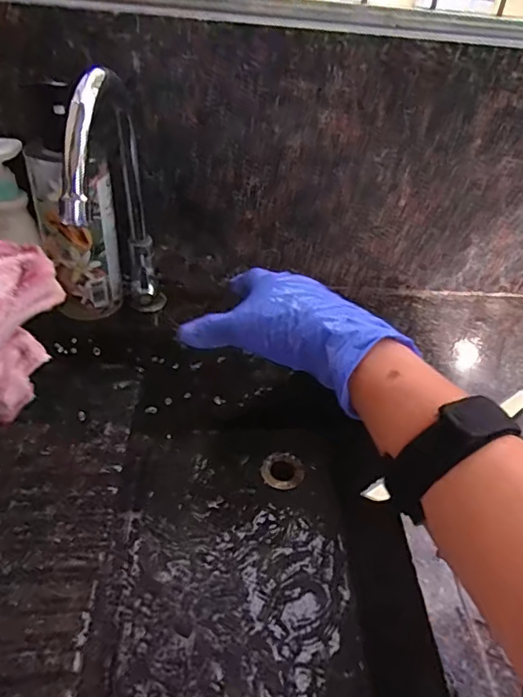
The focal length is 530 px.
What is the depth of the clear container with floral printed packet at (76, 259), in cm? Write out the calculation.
Edge pixels: (55, 152), (90, 320)
True span ≈ 18.3 cm
Apparent span = √((90 - 55)² + (320 - 152)²) = 172 px
Depth = focal length × true span / apparent span = 530 × 18.3 / 172 = 56.4 cm
